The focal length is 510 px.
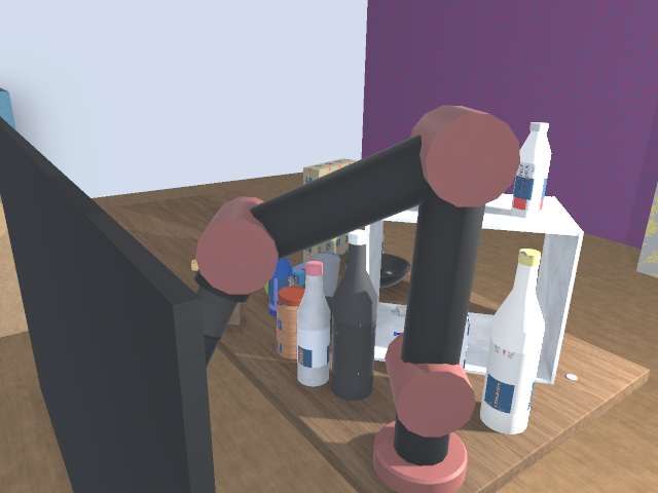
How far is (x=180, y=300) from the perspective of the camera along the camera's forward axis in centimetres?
34.5

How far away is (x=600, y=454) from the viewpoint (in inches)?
70.68

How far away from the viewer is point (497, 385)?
804 millimetres

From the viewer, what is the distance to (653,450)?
71.62 inches

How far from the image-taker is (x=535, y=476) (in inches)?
66.72

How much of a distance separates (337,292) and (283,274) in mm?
321

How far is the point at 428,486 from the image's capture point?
68.0 cm

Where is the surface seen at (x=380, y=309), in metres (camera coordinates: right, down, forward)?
(0.125, 0.152, 1.217)

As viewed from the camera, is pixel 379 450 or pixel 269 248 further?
pixel 379 450

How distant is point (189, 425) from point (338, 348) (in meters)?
0.514

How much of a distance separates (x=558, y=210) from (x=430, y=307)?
50.3 cm

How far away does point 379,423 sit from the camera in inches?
33.02

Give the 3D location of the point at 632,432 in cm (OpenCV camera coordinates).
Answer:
(114.3, 70.2, 190.5)

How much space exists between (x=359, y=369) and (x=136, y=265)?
1.806 feet

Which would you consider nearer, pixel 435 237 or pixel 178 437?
pixel 178 437

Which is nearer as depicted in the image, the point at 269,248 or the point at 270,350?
the point at 269,248

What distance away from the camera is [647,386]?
2185mm

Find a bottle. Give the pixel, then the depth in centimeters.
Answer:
(514, 352), 77.2 centimeters
